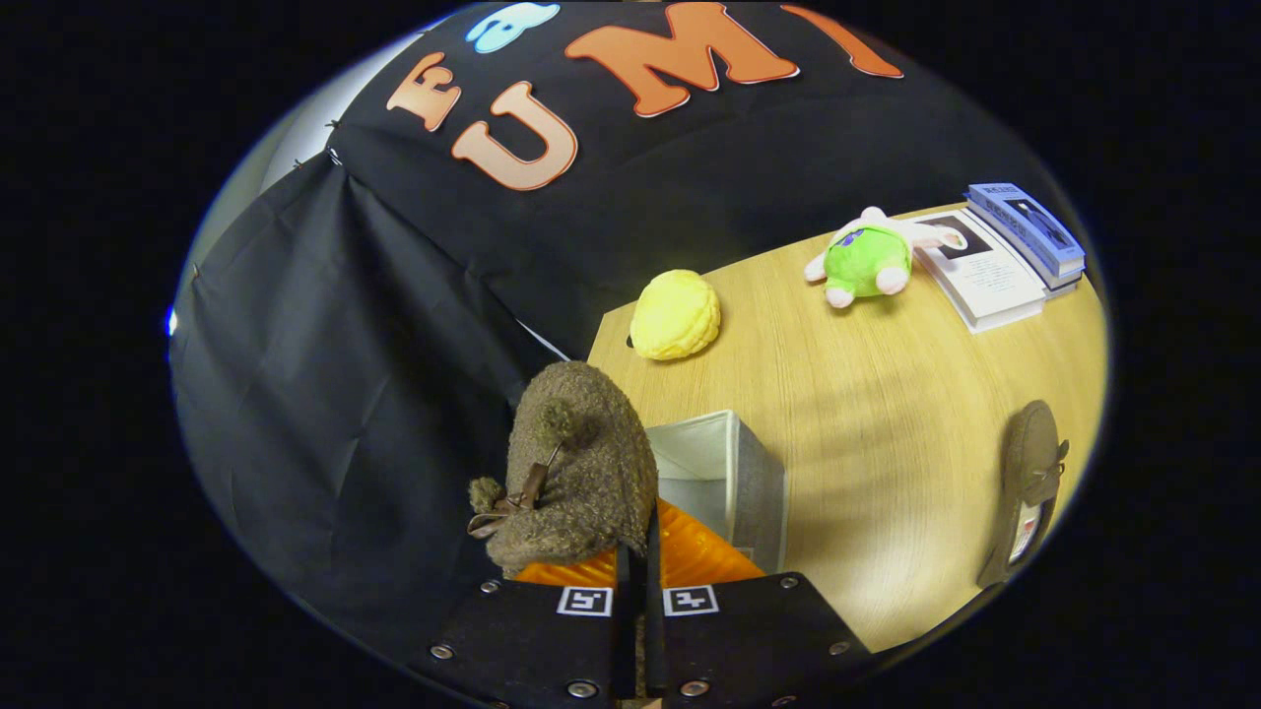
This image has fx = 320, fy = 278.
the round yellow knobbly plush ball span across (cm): 14.7
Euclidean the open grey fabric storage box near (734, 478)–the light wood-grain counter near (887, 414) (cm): 24.3
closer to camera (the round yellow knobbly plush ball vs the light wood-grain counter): light wood-grain counter
